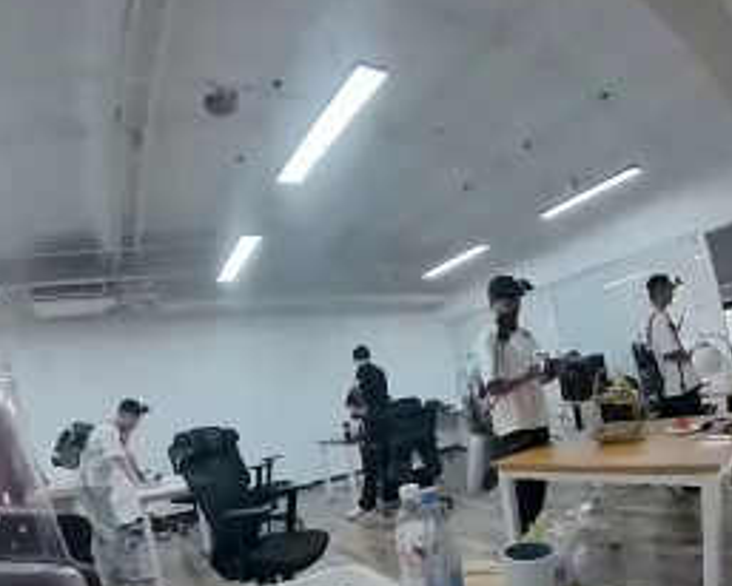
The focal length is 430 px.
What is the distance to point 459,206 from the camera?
5734mm

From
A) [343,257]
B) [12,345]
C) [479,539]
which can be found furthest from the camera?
[343,257]

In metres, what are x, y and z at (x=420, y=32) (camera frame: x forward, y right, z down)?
(2.964, 0.389, -1.861)

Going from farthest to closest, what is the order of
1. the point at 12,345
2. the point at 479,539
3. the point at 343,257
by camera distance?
the point at 343,257 → the point at 12,345 → the point at 479,539

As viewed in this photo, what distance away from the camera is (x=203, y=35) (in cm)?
258.0

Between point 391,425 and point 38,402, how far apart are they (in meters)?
4.082

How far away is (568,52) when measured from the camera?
3284 mm

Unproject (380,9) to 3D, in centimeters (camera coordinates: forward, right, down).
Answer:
(271.6, 10.7, -187.7)

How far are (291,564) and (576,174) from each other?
5.378 metres

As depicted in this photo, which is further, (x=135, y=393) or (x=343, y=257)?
(x=343, y=257)

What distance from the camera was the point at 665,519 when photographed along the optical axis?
2.312 m

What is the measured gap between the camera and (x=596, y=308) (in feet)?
15.965

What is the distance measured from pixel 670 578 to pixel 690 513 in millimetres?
969

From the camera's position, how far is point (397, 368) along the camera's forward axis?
582.6cm

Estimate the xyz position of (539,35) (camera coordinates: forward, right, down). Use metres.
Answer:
(3.095, 1.312, -2.003)

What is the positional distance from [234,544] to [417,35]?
342.7 cm

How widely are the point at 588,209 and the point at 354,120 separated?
3.193 meters

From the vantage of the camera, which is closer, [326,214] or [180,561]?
[180,561]

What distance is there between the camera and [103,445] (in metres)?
2.877

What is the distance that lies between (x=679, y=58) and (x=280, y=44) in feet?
10.943

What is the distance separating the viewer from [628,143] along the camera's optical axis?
4.626 meters

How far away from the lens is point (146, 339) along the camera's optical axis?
4.880 metres
